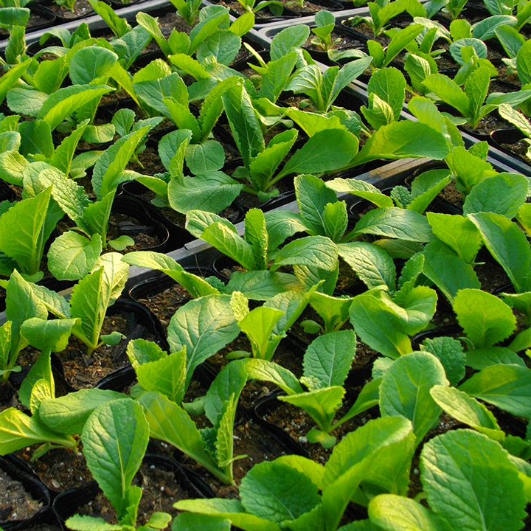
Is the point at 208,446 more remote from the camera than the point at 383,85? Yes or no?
no
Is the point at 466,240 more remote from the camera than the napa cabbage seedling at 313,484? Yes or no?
yes
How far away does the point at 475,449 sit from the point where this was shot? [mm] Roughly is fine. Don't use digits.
four hundred seventy-seven millimetres
